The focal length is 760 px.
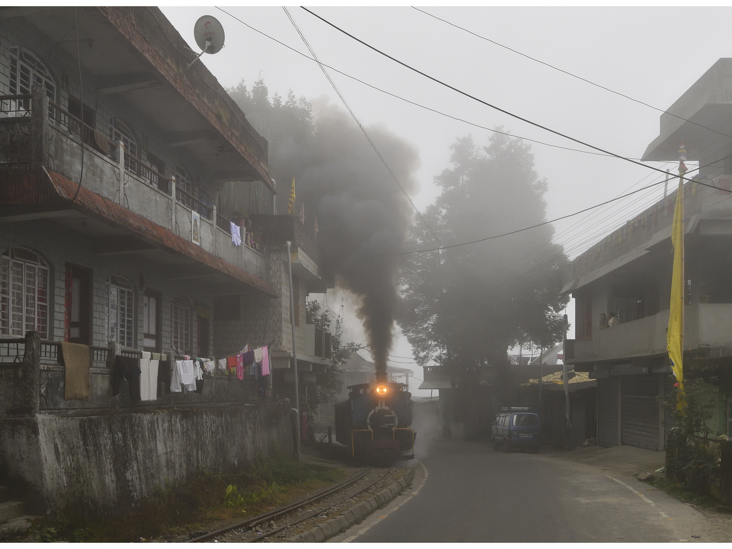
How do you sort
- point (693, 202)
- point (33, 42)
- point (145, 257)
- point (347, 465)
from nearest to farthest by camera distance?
point (33, 42), point (145, 257), point (693, 202), point (347, 465)

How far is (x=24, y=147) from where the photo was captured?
34.1ft

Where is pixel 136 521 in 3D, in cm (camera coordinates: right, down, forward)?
(-329, 354, 1091)

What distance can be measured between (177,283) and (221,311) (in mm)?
3942

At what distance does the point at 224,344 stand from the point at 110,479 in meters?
11.9

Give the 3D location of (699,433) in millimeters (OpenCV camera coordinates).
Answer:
(7048, 3356, 16263)

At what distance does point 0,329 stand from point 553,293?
3599 centimetres

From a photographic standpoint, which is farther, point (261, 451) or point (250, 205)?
point (250, 205)

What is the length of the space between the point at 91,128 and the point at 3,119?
207cm

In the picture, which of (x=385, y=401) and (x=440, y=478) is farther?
(x=385, y=401)

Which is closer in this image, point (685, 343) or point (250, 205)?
point (685, 343)

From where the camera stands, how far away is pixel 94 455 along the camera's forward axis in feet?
35.5

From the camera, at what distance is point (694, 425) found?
629 inches

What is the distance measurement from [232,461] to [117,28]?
928 centimetres

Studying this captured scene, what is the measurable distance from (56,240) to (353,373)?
59421 millimetres

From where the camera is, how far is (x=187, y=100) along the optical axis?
16.0 m

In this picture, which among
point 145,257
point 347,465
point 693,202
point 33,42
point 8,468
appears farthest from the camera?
point 347,465

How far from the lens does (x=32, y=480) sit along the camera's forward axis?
9.58 meters

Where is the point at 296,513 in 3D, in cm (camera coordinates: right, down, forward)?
(-126, 429, 1372)

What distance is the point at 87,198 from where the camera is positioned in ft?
37.1

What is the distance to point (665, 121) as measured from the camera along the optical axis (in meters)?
25.2

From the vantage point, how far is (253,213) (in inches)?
1033

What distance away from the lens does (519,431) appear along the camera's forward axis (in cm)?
3155
